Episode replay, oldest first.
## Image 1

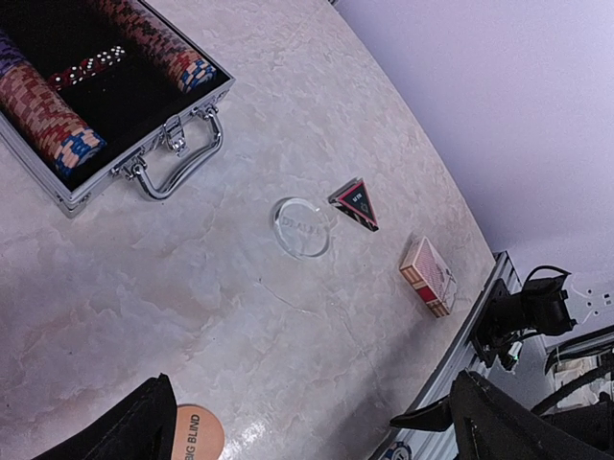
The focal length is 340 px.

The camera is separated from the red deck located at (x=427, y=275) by 395 millimeters.
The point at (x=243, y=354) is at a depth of 245 millimeters.
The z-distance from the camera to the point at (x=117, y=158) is 208 millimeters.
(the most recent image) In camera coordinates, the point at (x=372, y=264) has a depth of 373 millimeters.
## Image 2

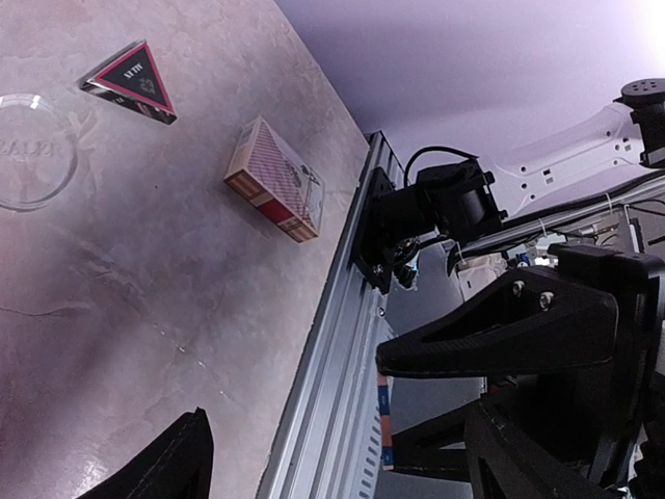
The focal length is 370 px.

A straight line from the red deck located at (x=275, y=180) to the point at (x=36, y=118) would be 175 millimeters long.
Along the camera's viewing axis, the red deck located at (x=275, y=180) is 273 millimeters out.
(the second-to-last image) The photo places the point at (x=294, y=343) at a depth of 274 millimeters.
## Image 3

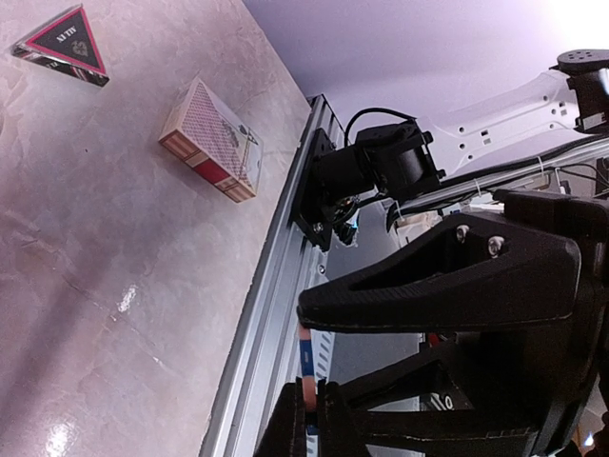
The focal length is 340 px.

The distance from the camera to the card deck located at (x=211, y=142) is 238 millimeters.
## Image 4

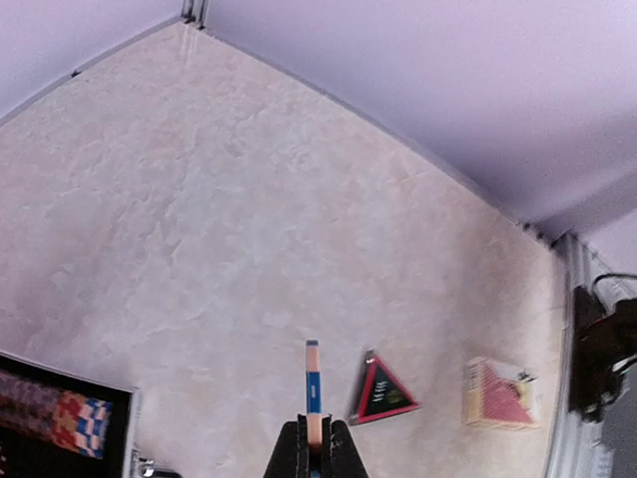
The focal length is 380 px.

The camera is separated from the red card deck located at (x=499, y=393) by 320 millimeters.
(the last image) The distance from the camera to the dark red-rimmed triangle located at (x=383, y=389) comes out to 298 millimeters.
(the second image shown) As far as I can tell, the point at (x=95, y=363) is 140 millimeters from the camera.
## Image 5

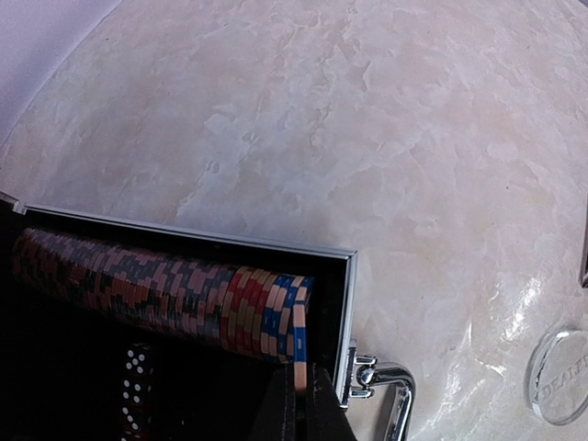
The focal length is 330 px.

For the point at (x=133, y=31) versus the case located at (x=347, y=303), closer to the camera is the case located at (x=347, y=303).
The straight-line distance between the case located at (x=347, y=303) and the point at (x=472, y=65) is 196 millimeters.
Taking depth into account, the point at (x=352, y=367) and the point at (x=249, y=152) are 130 millimeters apart.
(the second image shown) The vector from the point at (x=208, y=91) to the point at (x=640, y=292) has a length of 300 millimeters.
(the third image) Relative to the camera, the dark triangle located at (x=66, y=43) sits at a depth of 146 millimeters.
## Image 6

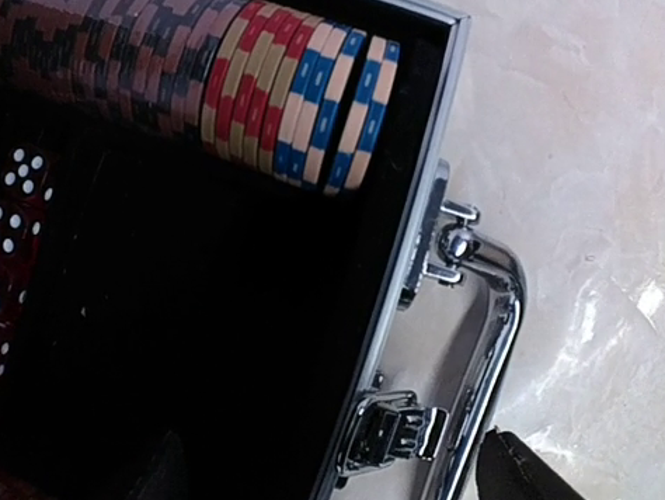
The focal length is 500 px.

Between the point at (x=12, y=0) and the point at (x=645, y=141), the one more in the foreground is the point at (x=12, y=0).
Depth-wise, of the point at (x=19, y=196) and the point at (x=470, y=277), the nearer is the point at (x=19, y=196).
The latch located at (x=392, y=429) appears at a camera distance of 105 millimeters.
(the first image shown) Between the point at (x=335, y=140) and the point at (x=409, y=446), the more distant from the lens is the point at (x=335, y=140).
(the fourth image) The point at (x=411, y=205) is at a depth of 442 millimeters.
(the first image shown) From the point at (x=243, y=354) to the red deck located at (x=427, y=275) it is 250 millimeters.
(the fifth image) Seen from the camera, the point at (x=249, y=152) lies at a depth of 189 millimeters.
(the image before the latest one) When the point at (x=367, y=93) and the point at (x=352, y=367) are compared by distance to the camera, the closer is the point at (x=352, y=367).
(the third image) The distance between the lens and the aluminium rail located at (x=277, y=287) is 297 millimeters.
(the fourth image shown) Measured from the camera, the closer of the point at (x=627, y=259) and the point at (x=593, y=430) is the point at (x=593, y=430).
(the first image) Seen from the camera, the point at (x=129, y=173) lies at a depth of 215 millimeters.
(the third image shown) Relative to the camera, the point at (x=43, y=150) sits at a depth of 137 millimeters.
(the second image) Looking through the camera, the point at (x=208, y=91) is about 263 millimeters away.
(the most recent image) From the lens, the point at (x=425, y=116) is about 105 millimeters away.
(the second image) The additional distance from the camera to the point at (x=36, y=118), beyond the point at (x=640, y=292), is 46 millimeters.
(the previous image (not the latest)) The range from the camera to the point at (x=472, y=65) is 197 millimeters.
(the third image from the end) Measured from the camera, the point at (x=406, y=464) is 278 millimeters away.
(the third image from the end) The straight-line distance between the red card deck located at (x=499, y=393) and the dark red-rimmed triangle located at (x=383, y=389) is 125 millimeters.
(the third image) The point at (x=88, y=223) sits 157 millimeters from the camera.
